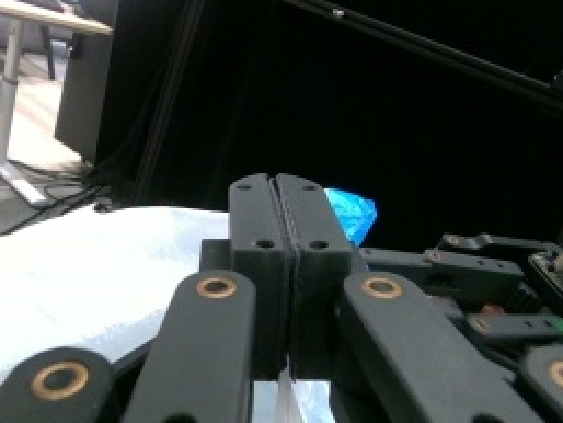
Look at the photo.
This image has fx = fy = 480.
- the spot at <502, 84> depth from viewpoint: 1.09 m
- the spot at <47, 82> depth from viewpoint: 3.37 m
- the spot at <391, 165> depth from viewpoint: 1.33 m
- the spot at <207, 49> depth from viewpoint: 1.60 m
